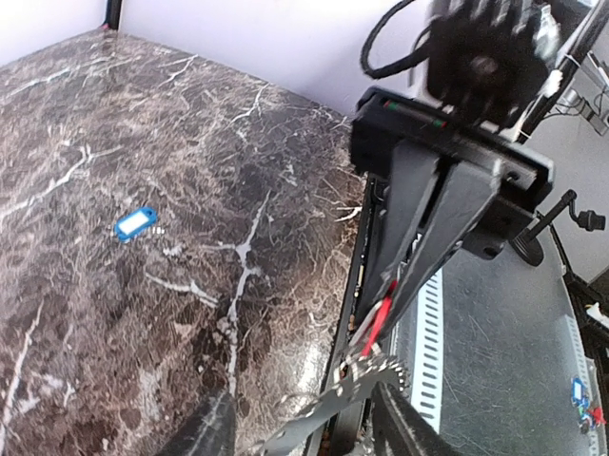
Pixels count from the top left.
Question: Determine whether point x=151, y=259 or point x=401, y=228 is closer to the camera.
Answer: point x=401, y=228

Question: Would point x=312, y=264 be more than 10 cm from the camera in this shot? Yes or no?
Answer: yes

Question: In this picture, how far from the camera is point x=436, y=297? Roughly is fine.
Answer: 36 cm

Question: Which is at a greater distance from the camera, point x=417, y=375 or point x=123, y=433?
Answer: point x=417, y=375

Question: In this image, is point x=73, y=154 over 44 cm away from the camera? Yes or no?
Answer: no

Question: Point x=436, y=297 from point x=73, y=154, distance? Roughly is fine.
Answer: 47 cm

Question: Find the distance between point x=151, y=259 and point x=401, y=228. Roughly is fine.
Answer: 23 cm

